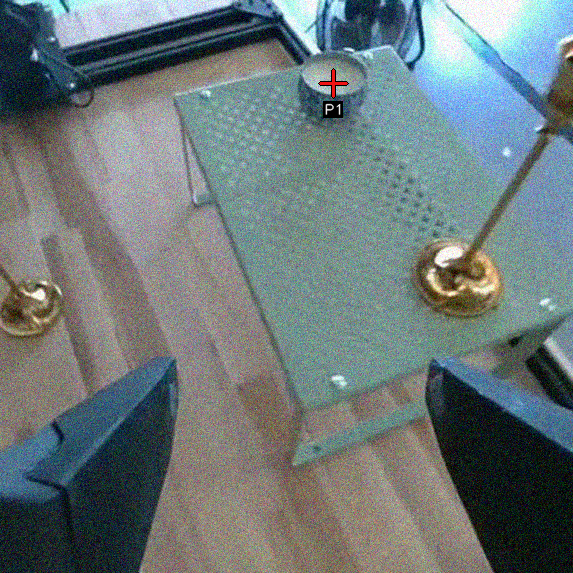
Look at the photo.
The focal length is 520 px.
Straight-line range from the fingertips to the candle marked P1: 39.6 cm.
